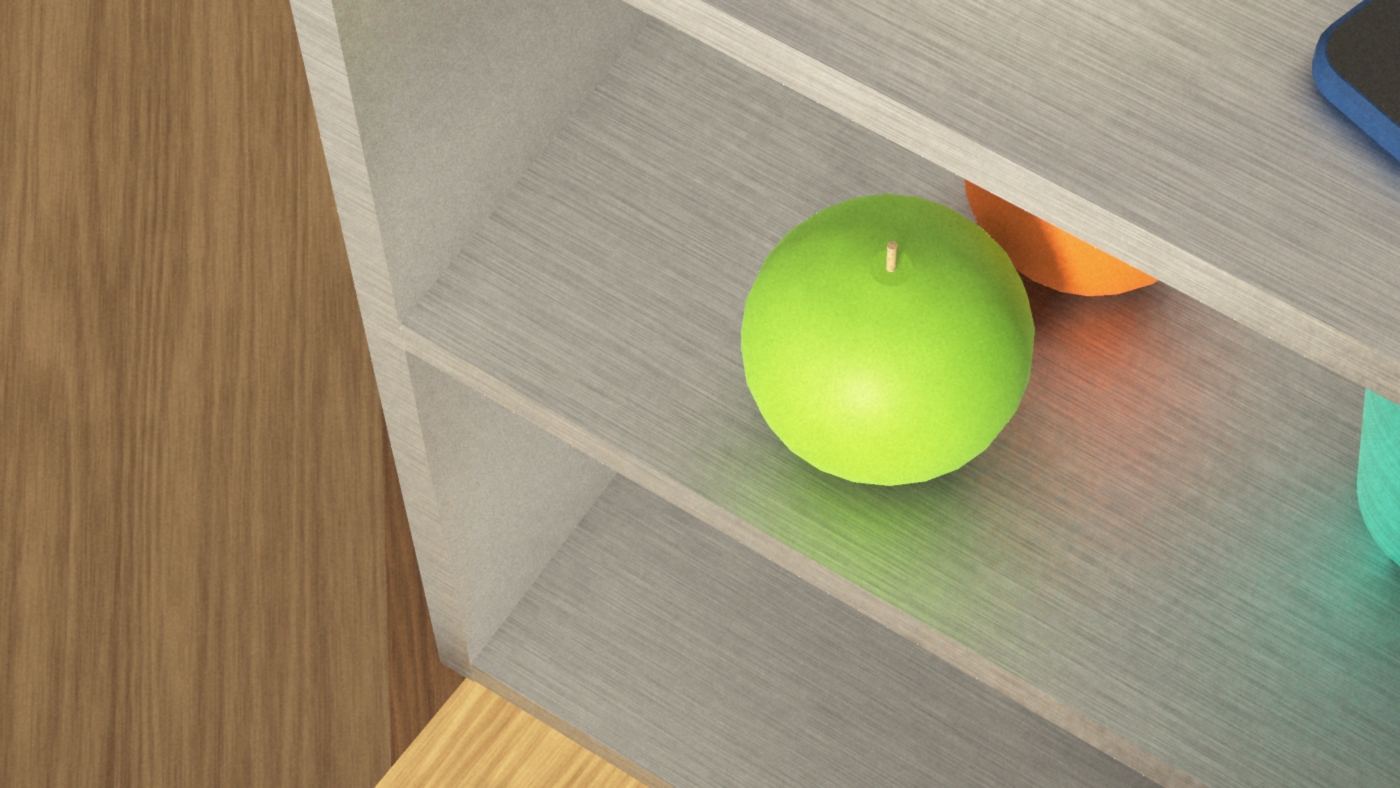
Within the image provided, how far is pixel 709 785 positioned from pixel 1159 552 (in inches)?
9.81

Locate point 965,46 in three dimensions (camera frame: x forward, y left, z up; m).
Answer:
(0.612, -0.052, 0.069)

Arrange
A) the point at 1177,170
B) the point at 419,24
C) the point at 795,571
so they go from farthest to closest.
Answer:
the point at 795,571
the point at 419,24
the point at 1177,170

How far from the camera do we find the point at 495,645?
1.028 meters

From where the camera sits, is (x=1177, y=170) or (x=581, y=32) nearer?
(x=1177, y=170)

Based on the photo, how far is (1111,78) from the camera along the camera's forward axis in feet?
1.993

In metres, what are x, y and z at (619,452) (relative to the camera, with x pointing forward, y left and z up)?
(0.818, 0.021, -0.015)

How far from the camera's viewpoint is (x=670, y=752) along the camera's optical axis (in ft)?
3.303

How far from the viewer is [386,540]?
106.6cm

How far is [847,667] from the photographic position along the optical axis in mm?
1020

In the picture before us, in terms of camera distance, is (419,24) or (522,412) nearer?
(419,24)

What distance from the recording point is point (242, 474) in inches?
82.33

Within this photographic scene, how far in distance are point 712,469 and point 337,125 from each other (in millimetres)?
136

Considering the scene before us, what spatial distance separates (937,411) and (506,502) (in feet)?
0.821

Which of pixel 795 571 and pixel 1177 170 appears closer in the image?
pixel 1177 170

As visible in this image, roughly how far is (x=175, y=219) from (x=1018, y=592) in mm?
1485

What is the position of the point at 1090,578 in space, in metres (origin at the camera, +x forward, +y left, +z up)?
(0.794, -0.100, -0.047)

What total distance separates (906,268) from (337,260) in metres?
1.448

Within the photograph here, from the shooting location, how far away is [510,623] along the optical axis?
1.032m

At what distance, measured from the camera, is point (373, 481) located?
6.844 feet

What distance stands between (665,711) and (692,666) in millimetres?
18

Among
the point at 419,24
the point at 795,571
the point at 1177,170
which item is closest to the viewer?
the point at 1177,170

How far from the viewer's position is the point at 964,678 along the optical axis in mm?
1017
